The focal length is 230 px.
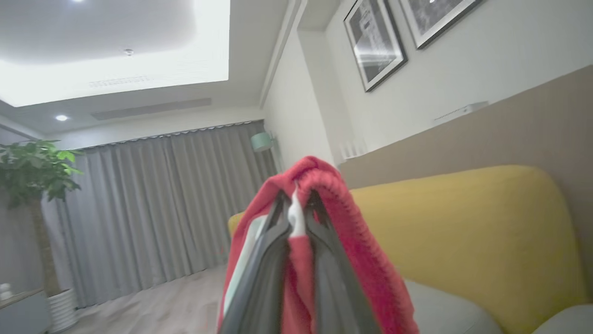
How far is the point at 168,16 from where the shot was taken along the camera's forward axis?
70.77 inches

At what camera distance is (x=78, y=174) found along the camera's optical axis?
2.914 metres

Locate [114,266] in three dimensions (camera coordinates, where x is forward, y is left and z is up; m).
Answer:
(2.863, 2.375, -1.167)

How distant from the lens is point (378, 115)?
168.9 centimetres

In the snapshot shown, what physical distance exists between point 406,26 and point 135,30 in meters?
2.105

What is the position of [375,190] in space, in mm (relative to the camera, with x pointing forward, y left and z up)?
(1139, -394, -70)

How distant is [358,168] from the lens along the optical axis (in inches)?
64.46

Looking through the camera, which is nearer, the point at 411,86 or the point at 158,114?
the point at 411,86

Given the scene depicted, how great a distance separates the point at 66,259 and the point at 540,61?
449.2 cm

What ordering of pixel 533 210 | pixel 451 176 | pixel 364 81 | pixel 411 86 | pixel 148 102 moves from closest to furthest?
pixel 533 210 < pixel 451 176 < pixel 411 86 < pixel 364 81 < pixel 148 102

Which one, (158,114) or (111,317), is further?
(158,114)

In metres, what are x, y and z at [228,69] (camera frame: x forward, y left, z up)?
(2.629, 0.798, 1.257)

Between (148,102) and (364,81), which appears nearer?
(364,81)

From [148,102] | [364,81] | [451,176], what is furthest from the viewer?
[148,102]

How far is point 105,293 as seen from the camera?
2776 mm

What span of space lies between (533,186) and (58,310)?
3521mm

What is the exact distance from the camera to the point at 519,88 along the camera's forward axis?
888mm

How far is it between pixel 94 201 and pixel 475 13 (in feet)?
13.592

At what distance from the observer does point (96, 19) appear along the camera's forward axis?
165.9cm

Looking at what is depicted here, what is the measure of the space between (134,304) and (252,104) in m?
3.057

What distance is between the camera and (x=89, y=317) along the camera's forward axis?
2.301 m

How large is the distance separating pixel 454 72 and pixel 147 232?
3664mm

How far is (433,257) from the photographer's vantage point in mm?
775
